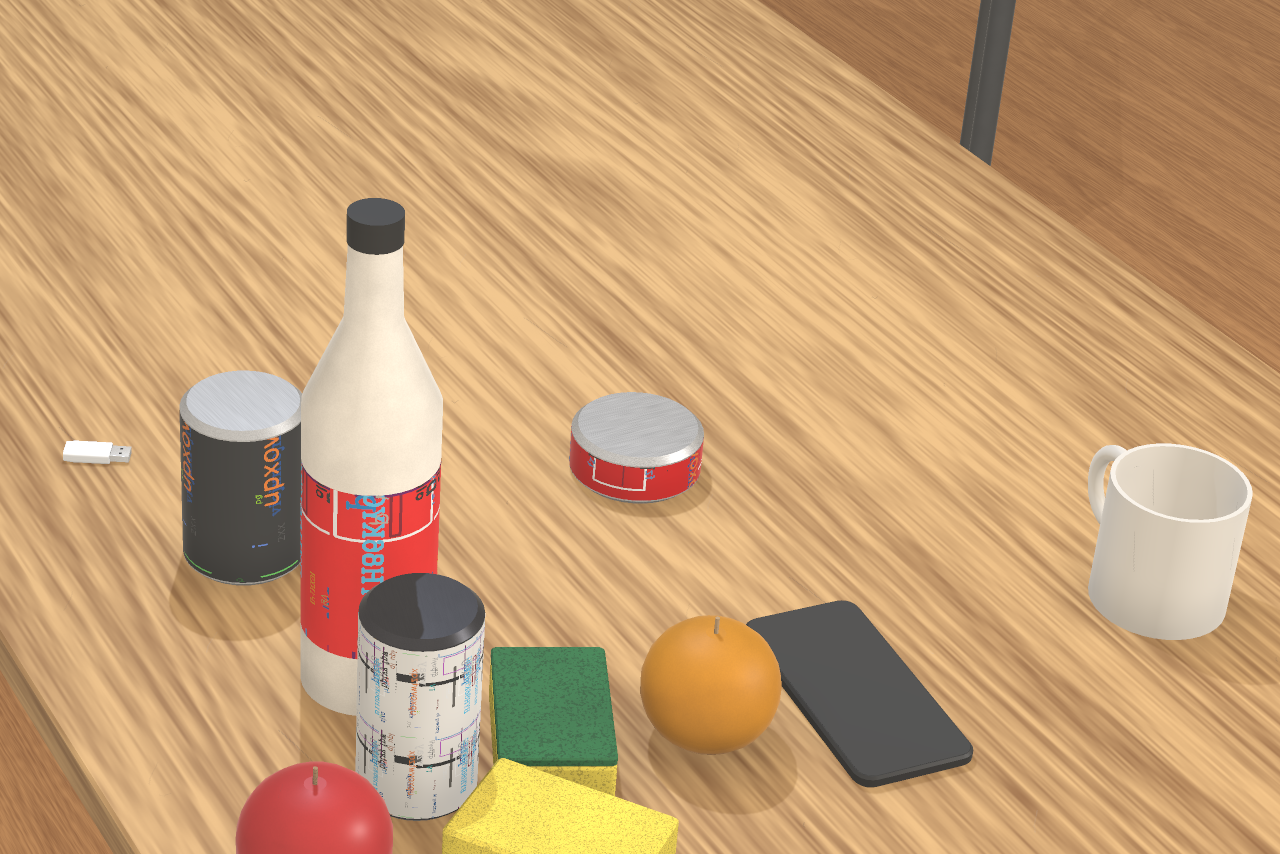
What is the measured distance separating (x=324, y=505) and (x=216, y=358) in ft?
1.33

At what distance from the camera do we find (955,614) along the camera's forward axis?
5.476ft

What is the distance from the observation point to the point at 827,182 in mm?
2135

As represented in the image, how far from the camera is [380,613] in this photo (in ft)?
4.68

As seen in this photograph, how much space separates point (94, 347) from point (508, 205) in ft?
1.18

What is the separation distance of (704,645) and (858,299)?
0.54m

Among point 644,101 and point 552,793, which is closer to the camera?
point 552,793

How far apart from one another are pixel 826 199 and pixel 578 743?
2.408ft

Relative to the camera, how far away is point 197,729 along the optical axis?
1.53 m

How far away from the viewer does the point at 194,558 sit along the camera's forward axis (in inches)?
64.66

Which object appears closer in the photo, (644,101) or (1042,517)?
(1042,517)

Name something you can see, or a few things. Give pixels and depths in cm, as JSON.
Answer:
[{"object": "can", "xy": [420, 693], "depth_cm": 142.6}, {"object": "phone", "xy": [861, 695], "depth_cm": 158.3}]

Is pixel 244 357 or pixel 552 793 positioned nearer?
pixel 552 793

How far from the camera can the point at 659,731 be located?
5.006ft

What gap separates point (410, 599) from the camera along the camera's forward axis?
1.44 m

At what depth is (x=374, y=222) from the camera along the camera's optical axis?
140.9 centimetres

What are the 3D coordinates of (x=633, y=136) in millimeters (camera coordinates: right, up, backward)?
(-5, 229, -2178)

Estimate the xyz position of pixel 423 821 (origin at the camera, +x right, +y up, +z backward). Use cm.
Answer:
(-11.6, -21.1, -147.8)
